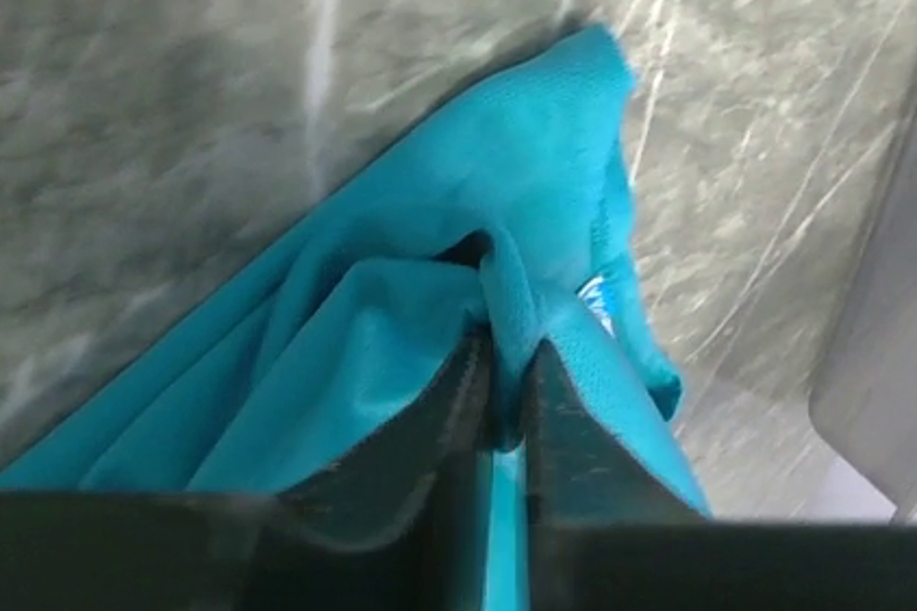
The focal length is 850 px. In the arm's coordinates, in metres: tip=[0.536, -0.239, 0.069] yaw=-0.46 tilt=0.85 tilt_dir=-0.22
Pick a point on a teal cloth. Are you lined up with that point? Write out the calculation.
Teal cloth: pixel (329, 333)
Where the gripper would land, going straight down: (466, 321)
Offset right in the picture ≈ -0.022 m
Offset up in the picture ≈ 0.006 m
Picture right, in the arm's axes = (cos(yaw), sin(yaw)) = (cos(-0.46), sin(-0.46)) = (0.896, -0.444)
Picture up, in the arm's axes = (-sin(yaw), cos(yaw)) = (0.444, 0.896)
Move = offset right × picture right + offset up × picture up = -0.022 × (0.896, -0.444) + 0.006 × (0.444, 0.896) = (-0.017, 0.015) m
Target = tip + move = (0.536, -0.239) + (-0.017, 0.015) = (0.519, -0.224) m
Length of the move = √((-0.017)² + 0.015²) = 0.023 m
Lined up (within 0.02 m)? 0.023 ≥ 0.02, so no
